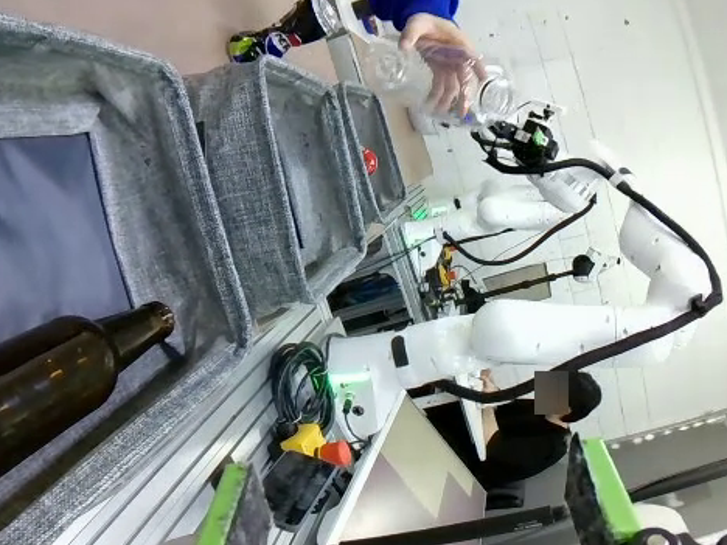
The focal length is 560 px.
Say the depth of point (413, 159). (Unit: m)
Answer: 2.296 metres
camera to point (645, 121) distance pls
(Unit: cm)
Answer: 300.7 centimetres
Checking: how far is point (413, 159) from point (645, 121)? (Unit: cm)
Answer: 169.3 centimetres
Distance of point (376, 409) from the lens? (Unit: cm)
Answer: 100.2 centimetres
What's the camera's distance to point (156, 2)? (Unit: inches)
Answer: 19.7 inches
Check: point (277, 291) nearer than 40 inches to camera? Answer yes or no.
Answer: yes
